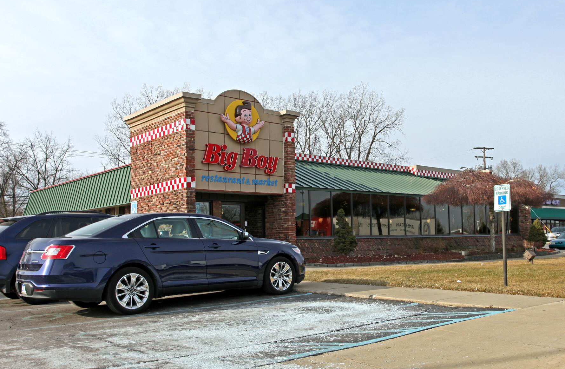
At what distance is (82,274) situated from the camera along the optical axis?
7.83 m

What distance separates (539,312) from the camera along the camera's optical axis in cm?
757

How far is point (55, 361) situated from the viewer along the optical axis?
5377mm

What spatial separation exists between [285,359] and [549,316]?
13.4 feet

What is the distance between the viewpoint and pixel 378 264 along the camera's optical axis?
67.7ft

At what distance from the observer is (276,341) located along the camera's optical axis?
612cm

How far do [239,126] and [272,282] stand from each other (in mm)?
9713

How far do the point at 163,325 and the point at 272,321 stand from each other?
1.52 meters

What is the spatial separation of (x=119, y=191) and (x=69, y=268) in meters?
15.8

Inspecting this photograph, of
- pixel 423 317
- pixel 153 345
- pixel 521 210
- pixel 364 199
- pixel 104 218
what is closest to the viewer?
pixel 153 345

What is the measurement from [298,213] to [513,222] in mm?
18596

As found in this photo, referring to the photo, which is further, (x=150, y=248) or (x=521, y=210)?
(x=521, y=210)

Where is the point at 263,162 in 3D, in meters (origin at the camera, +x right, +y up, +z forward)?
(-0.70, 0.80, 19.54)

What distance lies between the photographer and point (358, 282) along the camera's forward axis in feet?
38.6

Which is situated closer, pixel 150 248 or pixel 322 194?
pixel 150 248

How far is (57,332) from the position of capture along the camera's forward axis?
6920mm

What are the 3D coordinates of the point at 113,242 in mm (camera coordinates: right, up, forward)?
(-2627, -908, 8210)

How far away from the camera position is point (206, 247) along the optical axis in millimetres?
9169

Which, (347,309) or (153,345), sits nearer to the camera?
(153,345)

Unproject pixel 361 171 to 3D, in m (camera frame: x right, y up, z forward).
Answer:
(4.17, 0.69, 27.60)

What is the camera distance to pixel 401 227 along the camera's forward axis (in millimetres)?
26148

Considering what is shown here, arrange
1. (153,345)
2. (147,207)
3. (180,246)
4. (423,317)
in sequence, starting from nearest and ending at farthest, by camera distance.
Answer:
1. (153,345)
2. (423,317)
3. (180,246)
4. (147,207)

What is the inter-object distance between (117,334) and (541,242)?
3021 centimetres
